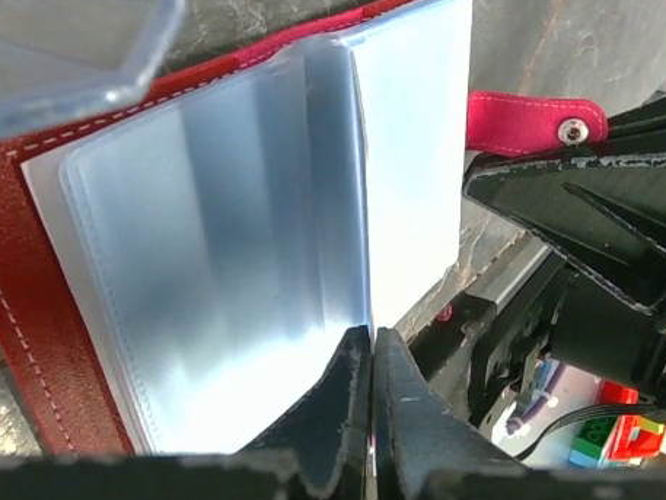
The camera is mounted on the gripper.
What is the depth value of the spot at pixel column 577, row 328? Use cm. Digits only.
35.2
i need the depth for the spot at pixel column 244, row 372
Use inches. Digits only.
6.0
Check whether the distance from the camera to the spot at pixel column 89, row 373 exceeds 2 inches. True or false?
True
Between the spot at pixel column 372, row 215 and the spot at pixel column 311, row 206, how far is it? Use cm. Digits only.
2.4
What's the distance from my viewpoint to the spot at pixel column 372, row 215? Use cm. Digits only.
17.1
